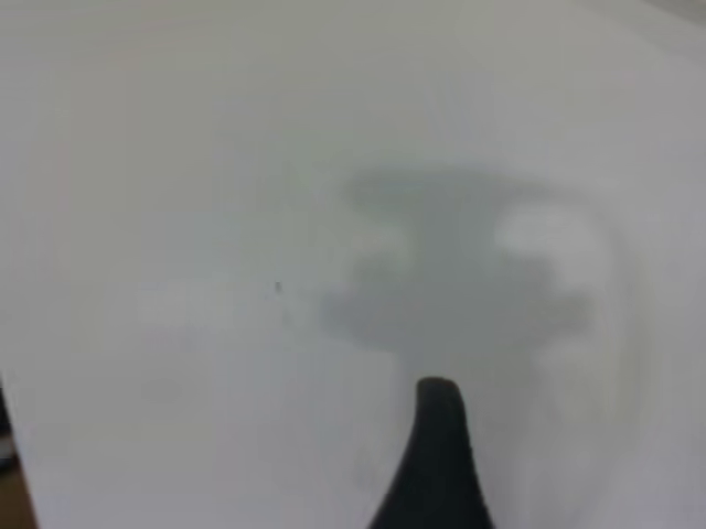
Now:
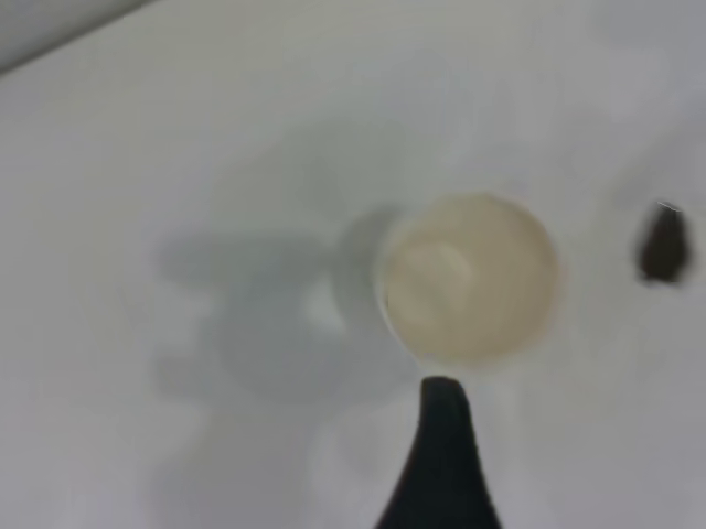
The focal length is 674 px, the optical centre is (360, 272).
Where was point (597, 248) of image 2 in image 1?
out of view
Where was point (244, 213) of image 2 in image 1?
out of view
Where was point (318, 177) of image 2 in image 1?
out of view
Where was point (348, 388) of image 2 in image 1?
[545, 59]
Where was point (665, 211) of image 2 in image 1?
out of view
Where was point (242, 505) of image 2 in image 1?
[406, 147]
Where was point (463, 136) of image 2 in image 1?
out of view
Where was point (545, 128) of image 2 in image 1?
out of view
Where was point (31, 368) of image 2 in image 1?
out of view
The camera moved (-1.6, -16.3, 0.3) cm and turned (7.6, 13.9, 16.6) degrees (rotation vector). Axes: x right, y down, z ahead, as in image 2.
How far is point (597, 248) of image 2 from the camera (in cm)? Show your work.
Same point in image 1: out of view, so can't triangulate
Estimated depth: about 45.7 cm
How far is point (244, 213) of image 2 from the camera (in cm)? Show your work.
Same point in image 1: out of view, so can't triangulate
Estimated depth: about 44.0 cm
